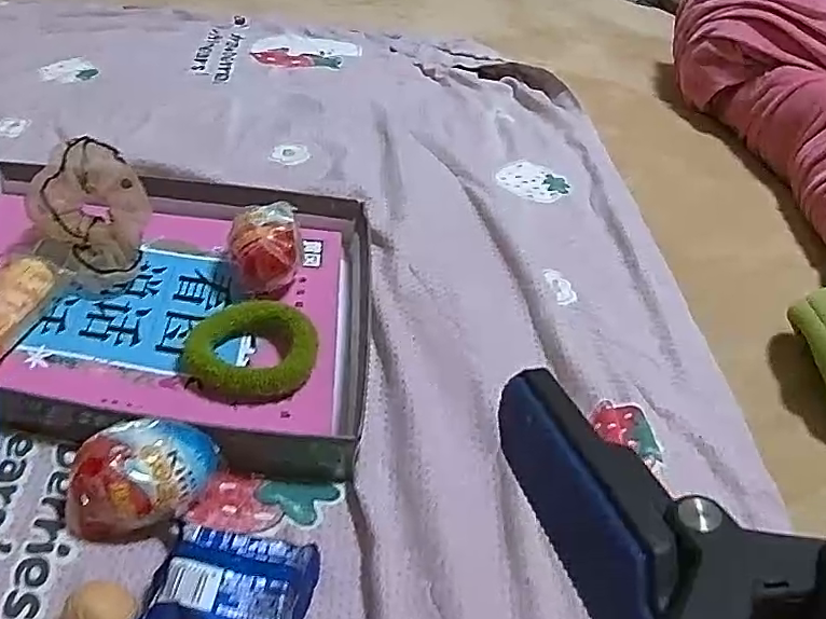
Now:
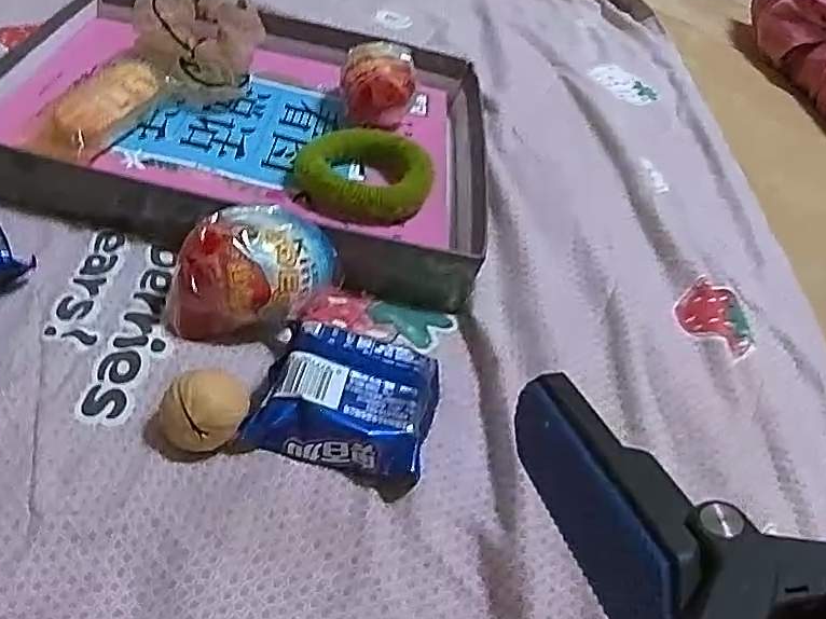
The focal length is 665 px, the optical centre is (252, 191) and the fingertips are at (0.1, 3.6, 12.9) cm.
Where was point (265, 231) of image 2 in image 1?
[140, 449]
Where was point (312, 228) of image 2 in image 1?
[189, 432]
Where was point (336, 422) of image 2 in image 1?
out of view
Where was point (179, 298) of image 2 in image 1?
[76, 509]
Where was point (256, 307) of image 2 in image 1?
[141, 516]
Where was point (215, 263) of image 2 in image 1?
[98, 484]
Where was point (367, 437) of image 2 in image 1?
out of view
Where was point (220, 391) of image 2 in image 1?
[108, 602]
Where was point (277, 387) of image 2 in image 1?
[160, 593]
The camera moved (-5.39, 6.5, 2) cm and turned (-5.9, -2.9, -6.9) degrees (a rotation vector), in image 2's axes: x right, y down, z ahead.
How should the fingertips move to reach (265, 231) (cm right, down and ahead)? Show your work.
Same point in image 1: (140, 449)
Lens distortion: too large to triangulate
Depth by eye ≈ 27.8 cm
Right of the camera = (x - centre x) * depth / focal length = (265 - 252) * 27.8 / 665 = 0.5 cm
Down from the camera = (y - centre y) * depth / focal length = (231 - 191) * 27.8 / 665 = 1.7 cm
From the fingertips = (right, down, depth) - fingertips = (0.5, 1.7, 27.8) - (0.1, 3.6, 12.9) = (0.4, -1.9, 14.9) cm
Between the fingers? no
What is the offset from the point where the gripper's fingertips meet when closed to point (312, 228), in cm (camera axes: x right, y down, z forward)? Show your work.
Same point in image 1: (189, 432)
Lens distortion: too large to triangulate
Depth by eye ≈ 29.7 cm
Right of the camera = (x - centre x) * depth / focal length = (312 - 252) * 29.7 / 665 = 2.7 cm
Down from the camera = (y - centre y) * depth / focal length = (228 - 191) * 29.7 / 665 = 1.7 cm
From the fingertips = (right, down, depth) - fingertips = (2.7, 1.7, 29.7) - (0.1, 3.6, 12.9) = (2.6, -1.9, 16.8) cm
Between the fingers? no
